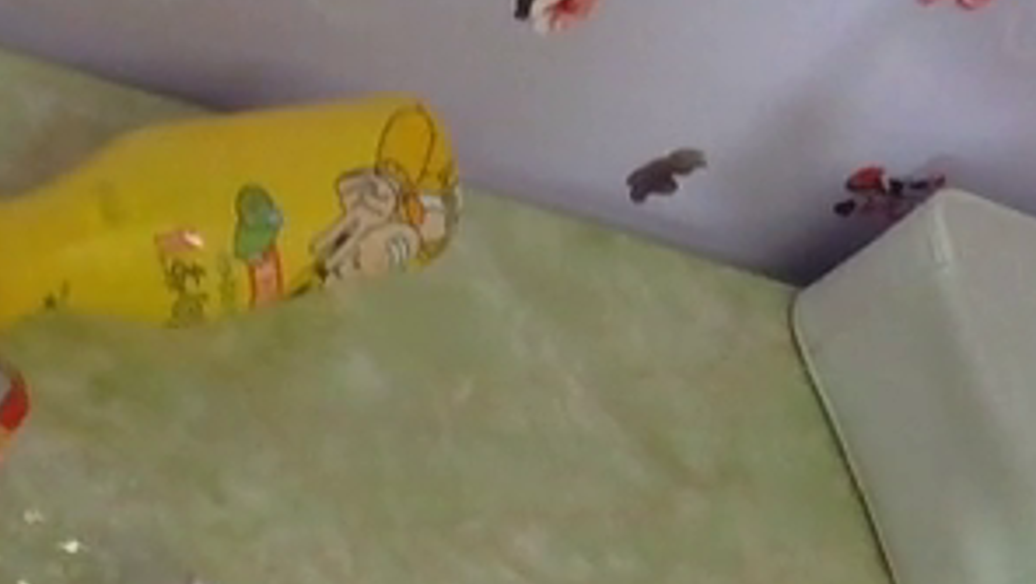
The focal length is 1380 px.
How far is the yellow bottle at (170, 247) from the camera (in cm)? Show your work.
Real size ≈ 6.5 cm
Opposite edges: (153, 127), (182, 324)
Size in pixels = √((182 − 153)² + (324 − 127)²) = 199 px
Distance from the camera = focal length × real size / size in pixels = 1380 × 6.5 / 199 = 45.1 cm
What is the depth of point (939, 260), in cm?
65.3
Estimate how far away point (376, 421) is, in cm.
52.7
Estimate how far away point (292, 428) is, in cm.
50.3
